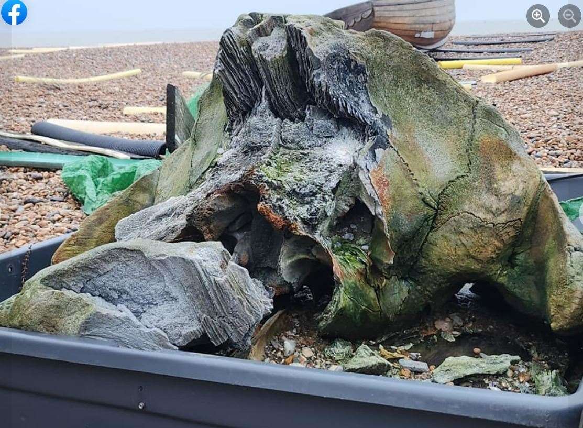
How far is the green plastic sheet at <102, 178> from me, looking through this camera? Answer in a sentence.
The camera is 4.74 m from the green plastic sheet at <102, 178>.
